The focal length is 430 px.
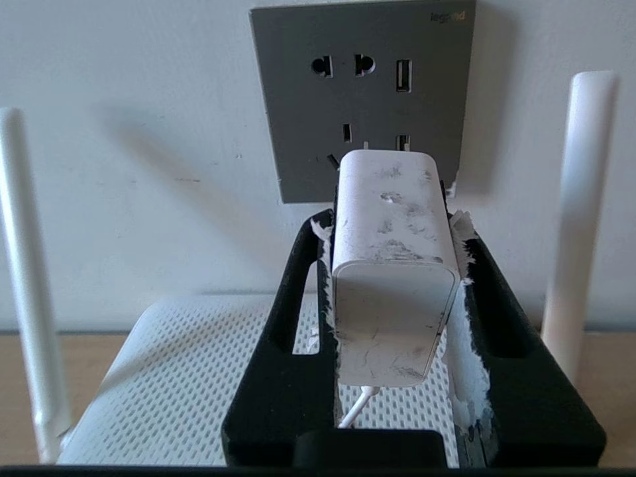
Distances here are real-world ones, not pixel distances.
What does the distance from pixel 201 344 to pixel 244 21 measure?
0.561 feet

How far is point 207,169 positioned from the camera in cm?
23.6

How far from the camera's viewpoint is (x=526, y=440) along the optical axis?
0.07 m

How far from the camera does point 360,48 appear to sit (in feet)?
0.61

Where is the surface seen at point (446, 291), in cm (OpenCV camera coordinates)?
(3.0, 1.3, 10.0)

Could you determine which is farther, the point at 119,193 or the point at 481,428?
the point at 119,193

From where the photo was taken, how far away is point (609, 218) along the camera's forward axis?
0.23m

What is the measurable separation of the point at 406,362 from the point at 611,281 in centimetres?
20.5

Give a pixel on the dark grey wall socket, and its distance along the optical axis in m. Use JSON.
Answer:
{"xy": [314, 132], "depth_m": 0.209}

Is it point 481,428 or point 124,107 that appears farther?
point 124,107

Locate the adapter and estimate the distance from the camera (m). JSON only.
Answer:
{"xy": [394, 311], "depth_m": 0.105}

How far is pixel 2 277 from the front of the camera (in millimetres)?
294

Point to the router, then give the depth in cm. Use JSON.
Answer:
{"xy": [175, 371], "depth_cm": 23.9}

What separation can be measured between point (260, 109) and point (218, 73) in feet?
0.08

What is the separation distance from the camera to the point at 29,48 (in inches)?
8.24

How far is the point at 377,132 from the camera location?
20.5 centimetres

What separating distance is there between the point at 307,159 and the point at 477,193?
93mm

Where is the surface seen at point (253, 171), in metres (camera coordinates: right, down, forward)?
(-0.034, -0.036, 0.234)

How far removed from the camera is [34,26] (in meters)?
0.20

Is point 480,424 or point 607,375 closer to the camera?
point 480,424
